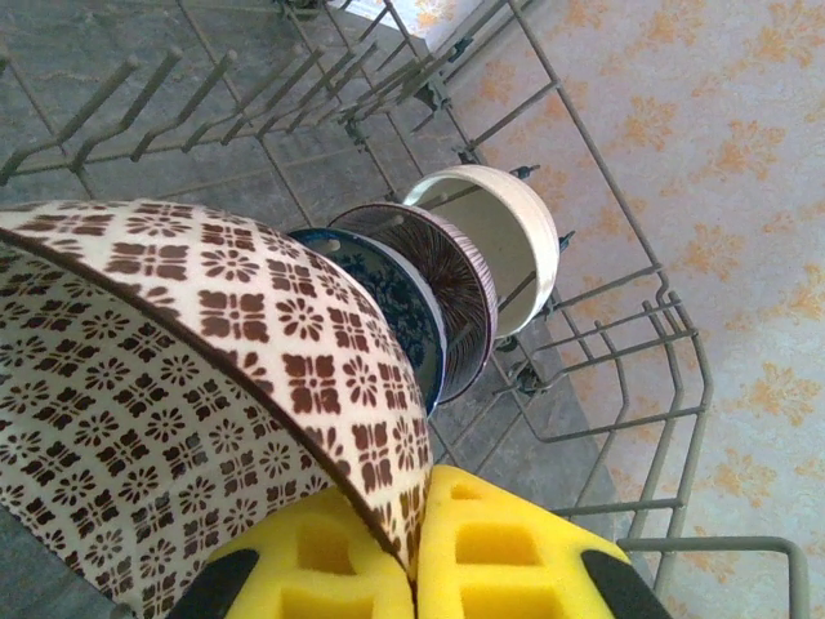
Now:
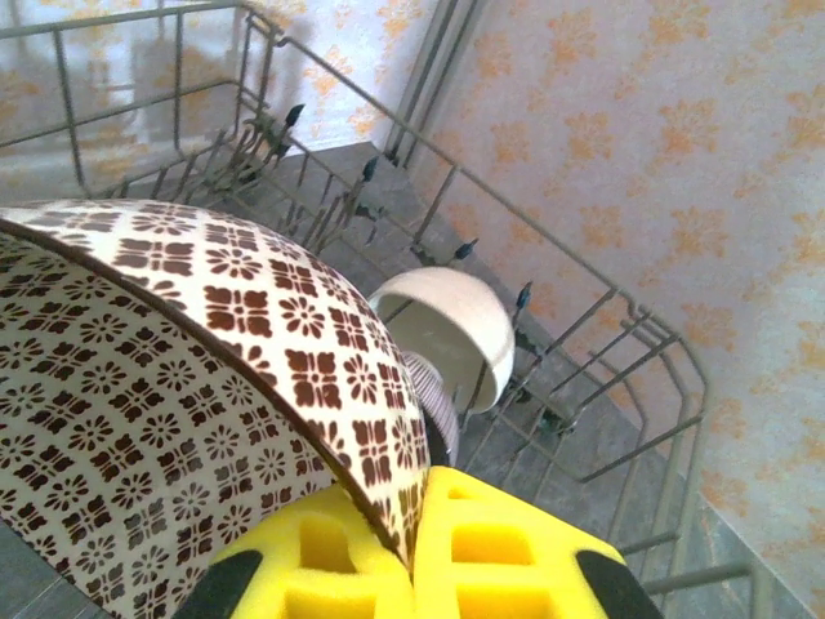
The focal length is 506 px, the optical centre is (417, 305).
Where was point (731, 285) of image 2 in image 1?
[720, 310]
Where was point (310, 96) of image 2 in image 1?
out of view
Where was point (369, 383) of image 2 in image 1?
moved
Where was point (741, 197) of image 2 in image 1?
[767, 233]
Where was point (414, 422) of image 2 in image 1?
on the gripper
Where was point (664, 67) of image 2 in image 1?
[754, 82]
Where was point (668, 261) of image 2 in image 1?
[671, 269]
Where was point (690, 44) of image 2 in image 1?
[789, 69]
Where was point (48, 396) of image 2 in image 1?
moved
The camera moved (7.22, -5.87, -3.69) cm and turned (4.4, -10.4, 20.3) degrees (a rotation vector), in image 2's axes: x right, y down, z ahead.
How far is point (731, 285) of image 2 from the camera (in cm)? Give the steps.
Same point in image 1: (720, 310)
Lens distortion: small
With the camera's turn undone = (720, 310) rotated by (-4.4, 10.4, -20.3) degrees = (845, 214)
Disparity in x = 845 − 731 = 114 px
Pixels from centre = 845 − 417 = 428 px
Depth = (focal length × move right − pixels from centre × move ahead) / disparity = (506 × 7.22 − 428 × (-3.69)) / 114 = (3653.32 − (-1579.32)) / 114 = 5232.64 / 114 = 45.9 cm
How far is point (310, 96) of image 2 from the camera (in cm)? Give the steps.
Same point in image 1: out of view, so can't triangulate
Estimated depth ≈ 52.6 cm
